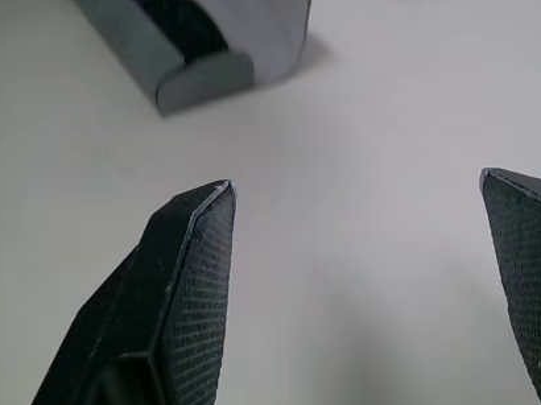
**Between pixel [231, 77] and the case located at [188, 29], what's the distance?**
0.036 meters

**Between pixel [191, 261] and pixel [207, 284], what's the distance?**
0.008 meters

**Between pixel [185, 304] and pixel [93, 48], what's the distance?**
0.296 meters

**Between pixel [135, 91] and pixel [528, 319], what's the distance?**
0.261 meters

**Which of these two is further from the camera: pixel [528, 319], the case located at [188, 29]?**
the case located at [188, 29]

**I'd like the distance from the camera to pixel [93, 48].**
0.326 meters

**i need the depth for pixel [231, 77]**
0.293 meters

